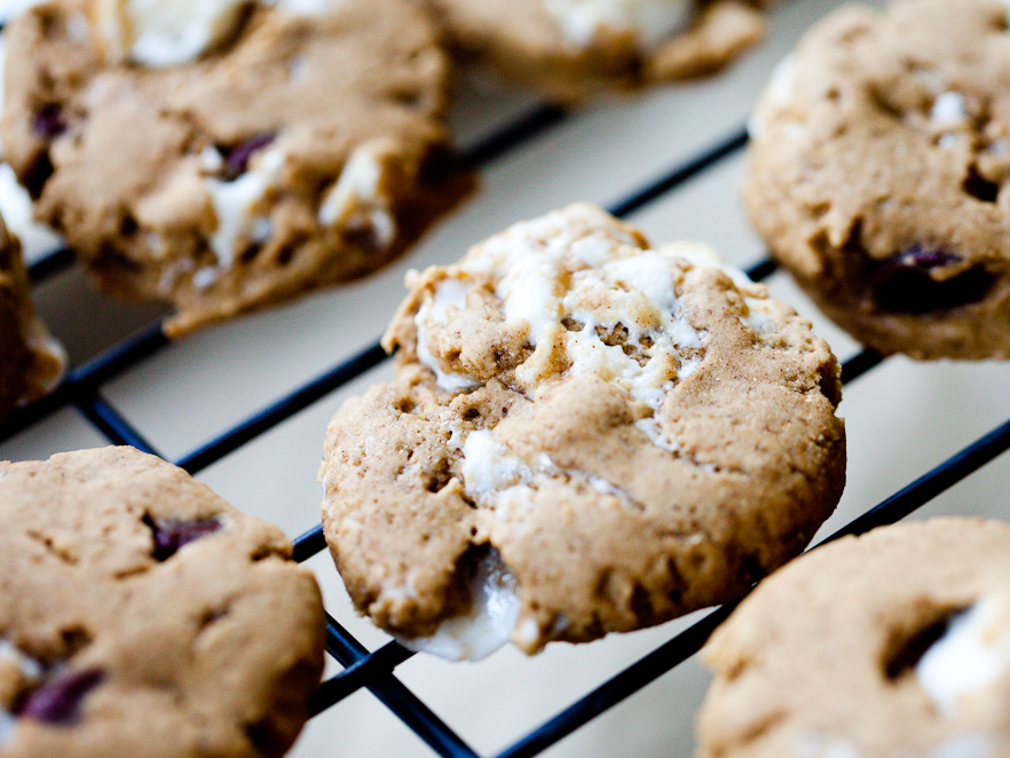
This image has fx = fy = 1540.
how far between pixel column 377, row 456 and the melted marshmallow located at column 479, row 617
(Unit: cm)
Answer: 2.2
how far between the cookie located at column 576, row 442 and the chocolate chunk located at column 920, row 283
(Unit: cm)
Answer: 5.4
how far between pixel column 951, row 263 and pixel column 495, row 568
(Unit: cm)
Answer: 6.9
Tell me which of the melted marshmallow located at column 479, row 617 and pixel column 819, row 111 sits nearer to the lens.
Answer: melted marshmallow located at column 479, row 617
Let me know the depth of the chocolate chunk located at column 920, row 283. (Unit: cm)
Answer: 19.7
